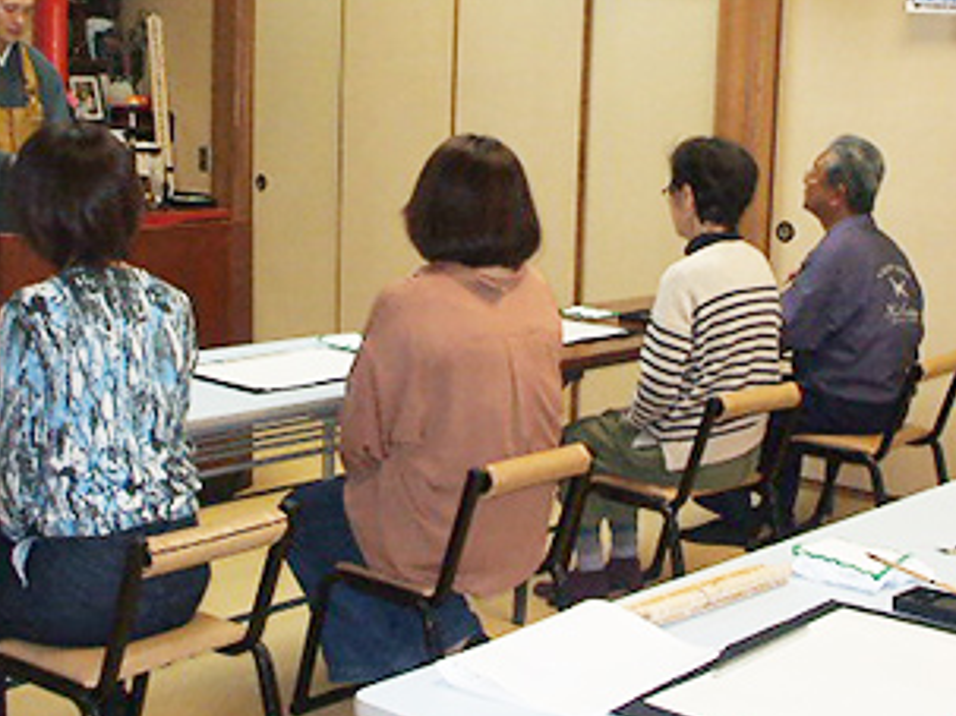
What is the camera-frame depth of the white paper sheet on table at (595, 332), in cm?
393.3
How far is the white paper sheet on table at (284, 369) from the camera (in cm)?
340.9
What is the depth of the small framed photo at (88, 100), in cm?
619.1
